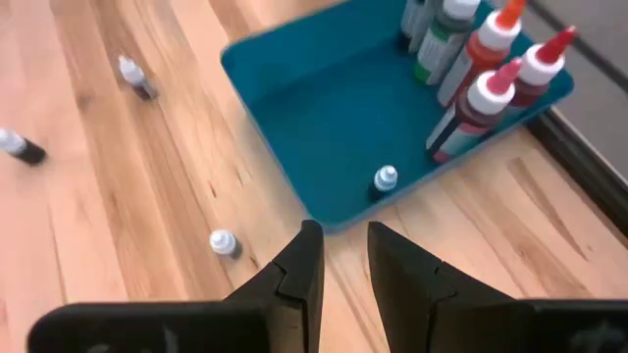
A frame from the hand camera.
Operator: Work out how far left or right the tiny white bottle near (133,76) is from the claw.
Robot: 186mm to the left.
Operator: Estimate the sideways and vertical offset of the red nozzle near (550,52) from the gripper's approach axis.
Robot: 155mm to the right, then 61mm up.
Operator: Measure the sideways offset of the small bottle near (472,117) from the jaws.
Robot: 107mm to the right.
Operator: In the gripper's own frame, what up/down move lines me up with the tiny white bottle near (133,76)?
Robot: 41mm up.
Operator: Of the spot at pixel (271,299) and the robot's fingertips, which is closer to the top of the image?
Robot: The robot's fingertips.
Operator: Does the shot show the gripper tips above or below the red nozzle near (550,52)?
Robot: Below.
